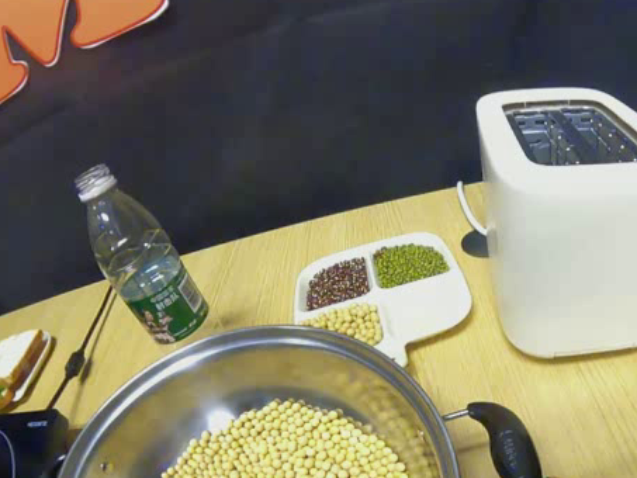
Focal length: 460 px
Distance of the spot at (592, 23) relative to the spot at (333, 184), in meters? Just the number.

0.45

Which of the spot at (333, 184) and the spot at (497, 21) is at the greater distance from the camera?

spot at (333, 184)

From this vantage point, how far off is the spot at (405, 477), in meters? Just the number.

0.22

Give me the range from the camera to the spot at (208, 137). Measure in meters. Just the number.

0.63

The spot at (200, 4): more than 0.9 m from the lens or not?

no

